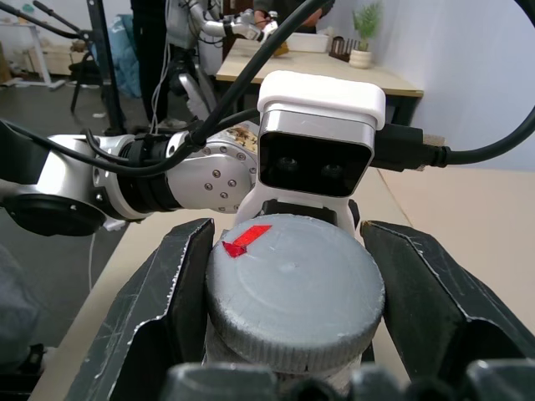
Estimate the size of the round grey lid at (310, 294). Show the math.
Actual span ≈ 4.2 cm
Edges: (208, 294), (384, 294)
Apparent span = 384 − 208 = 176 px
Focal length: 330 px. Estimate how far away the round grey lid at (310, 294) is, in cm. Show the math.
Distance = focal length × actual span ÷ apparent span = 330 × 4.2 ÷ 176 = 7.9 cm
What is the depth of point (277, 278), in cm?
8.1
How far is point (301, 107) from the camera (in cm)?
11.7
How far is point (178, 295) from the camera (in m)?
0.063
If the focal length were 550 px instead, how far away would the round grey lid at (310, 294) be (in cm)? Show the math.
Distance = focal length × actual span ÷ apparent span = 550 × 4.2 ÷ 176 = 13.1 cm
